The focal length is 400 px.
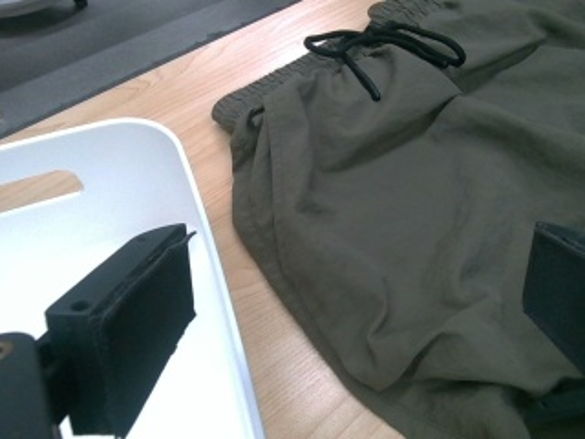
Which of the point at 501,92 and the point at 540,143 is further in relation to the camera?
the point at 501,92

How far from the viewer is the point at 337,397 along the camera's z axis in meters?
0.212

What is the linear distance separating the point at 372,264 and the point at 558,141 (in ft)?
0.499

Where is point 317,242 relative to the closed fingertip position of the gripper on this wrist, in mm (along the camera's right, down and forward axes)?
(-1, 6, 120)

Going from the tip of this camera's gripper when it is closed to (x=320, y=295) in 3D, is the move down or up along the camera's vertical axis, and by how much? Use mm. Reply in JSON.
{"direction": "down", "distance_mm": 36}

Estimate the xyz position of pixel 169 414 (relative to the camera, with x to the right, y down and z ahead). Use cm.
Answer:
(-6.6, 10.5, 21.6)

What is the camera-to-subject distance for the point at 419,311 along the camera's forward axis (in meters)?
0.228

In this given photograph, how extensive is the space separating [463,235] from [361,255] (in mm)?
70

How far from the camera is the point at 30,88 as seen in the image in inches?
54.32

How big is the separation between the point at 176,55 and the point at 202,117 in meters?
1.229

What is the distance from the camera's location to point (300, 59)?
345 millimetres

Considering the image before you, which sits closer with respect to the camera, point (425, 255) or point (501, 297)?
point (501, 297)

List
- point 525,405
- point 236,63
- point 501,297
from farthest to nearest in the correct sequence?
point 236,63, point 501,297, point 525,405

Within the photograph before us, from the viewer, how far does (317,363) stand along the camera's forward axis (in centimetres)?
22.3

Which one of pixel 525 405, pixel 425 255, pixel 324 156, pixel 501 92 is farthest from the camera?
pixel 501 92

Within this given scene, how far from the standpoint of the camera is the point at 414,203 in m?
0.276

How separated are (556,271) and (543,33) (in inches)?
13.19

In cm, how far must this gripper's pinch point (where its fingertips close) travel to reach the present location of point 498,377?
12.4

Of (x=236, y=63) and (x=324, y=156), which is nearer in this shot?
(x=324, y=156)

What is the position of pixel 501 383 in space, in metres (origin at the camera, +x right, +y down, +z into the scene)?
(0.099, 0.078, 0.181)

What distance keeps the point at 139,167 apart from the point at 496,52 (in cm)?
28.4

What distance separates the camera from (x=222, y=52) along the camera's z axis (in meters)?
0.397

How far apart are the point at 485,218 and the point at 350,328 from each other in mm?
122

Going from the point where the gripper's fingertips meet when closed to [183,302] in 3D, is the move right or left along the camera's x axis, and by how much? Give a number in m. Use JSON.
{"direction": "left", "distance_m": 0.042}

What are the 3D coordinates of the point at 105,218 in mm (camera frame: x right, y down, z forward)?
(-119, -1, 258)

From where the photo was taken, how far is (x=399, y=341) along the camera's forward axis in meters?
0.196

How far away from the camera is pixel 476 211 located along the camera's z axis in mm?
261
